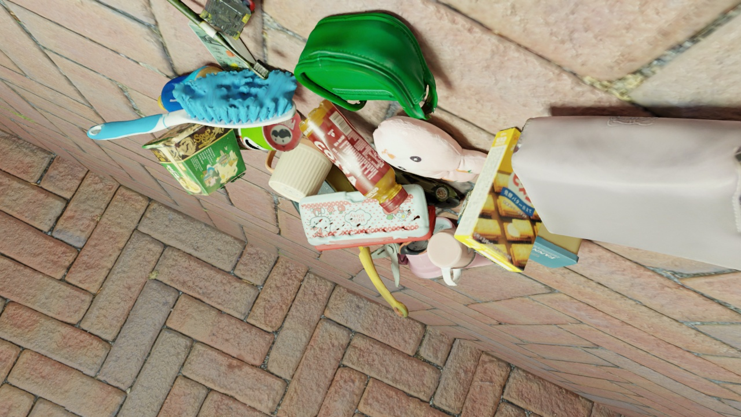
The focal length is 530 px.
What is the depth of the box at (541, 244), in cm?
77.8
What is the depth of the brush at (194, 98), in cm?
73.0
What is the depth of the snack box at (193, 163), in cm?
83.9
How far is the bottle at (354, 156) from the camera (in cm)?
73.3
